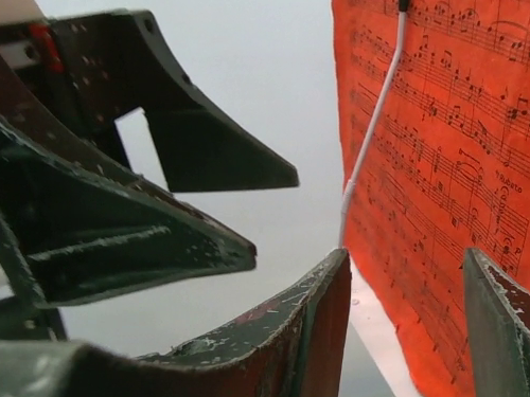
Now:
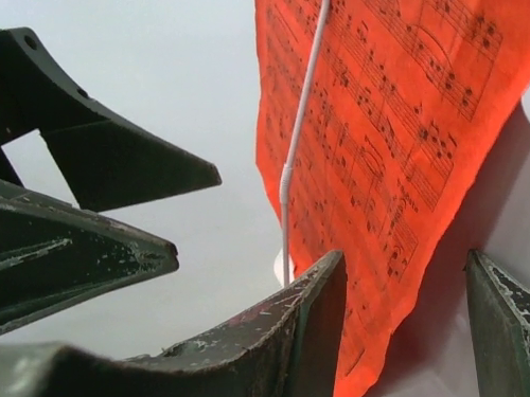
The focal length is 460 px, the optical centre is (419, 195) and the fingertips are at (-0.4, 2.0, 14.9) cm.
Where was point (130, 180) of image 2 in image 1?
[217, 169]
